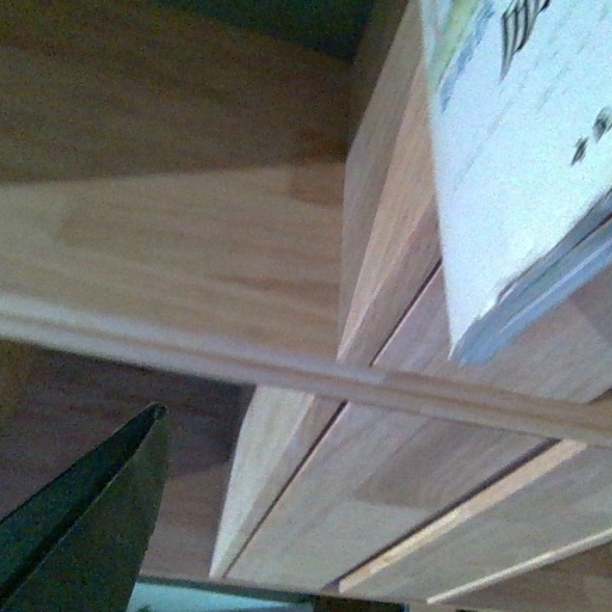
Give a pixel on the book, and its distance along the optical axis in cm. Answer in JSON.
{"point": [559, 139], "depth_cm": 11}

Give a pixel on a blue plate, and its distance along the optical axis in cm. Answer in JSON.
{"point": null, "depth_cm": null}

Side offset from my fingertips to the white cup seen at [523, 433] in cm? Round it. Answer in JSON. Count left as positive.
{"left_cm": null}

